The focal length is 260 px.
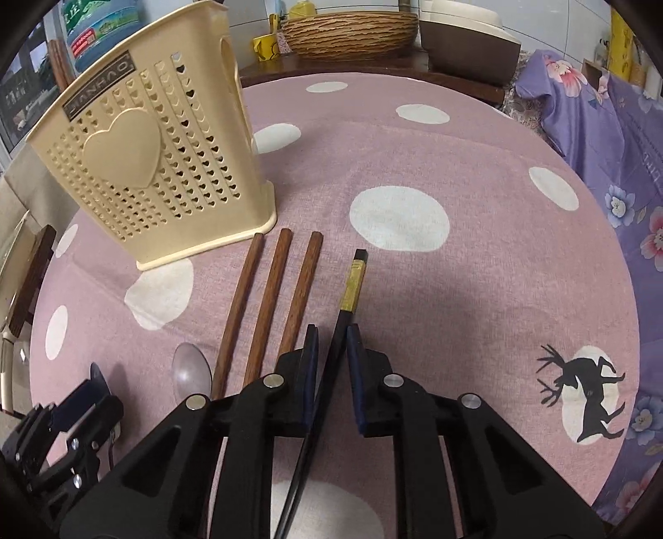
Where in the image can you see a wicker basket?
(348, 29)

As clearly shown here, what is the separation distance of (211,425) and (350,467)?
0.072 meters

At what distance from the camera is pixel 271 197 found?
18.4cm

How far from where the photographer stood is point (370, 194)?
0.185 meters

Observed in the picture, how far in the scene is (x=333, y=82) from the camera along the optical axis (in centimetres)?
36.7

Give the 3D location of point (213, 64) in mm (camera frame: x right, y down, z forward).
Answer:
(-54, -91, 78)

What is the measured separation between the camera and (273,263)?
0.157 meters

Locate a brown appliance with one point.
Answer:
(468,45)

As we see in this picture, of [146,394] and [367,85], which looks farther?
[367,85]

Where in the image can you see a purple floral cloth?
(613, 137)

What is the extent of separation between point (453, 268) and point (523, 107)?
1.806 feet

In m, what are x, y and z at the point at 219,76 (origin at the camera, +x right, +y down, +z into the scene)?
(-0.053, -0.089, 0.085)

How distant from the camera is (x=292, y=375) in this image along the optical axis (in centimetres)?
8.2

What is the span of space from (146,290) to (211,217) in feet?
0.270

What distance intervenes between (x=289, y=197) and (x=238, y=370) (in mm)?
132

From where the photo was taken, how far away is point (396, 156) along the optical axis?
8.31 inches

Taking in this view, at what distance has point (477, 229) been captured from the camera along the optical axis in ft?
0.519

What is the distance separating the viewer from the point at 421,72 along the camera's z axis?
1.313 feet

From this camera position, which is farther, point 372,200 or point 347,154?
point 347,154

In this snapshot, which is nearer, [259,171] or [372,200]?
[259,171]

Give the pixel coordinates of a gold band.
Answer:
(352, 282)
